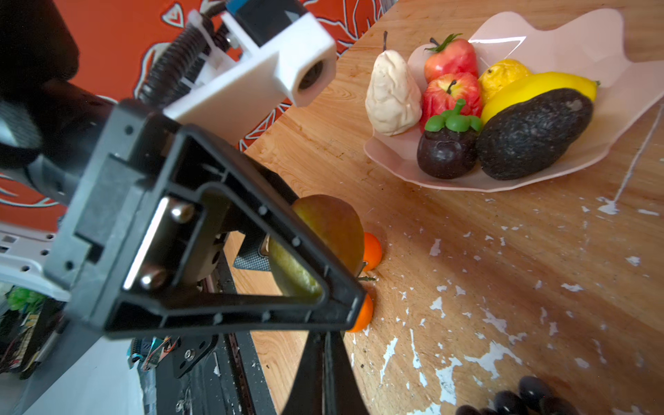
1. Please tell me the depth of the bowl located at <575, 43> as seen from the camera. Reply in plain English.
Close to 245 mm.
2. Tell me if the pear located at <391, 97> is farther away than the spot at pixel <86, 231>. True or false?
true
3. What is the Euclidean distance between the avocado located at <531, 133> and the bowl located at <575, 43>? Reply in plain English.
I get 172 mm.
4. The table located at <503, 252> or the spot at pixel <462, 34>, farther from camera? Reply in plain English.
The spot at pixel <462, 34>.
